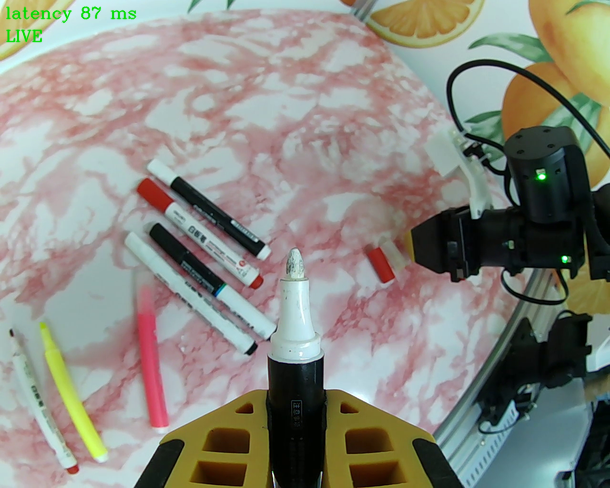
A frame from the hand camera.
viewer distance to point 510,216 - 23.8 centimetres.
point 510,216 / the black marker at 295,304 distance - 25.0 centimetres.
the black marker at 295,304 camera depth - 8.1 centimetres.
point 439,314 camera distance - 35.9 centimetres.
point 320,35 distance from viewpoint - 50.4 centimetres.
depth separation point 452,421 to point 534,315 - 13.8 centimetres.
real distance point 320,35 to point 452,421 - 65.5 centimetres.
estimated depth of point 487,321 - 39.0 centimetres.
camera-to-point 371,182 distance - 39.3 centimetres.
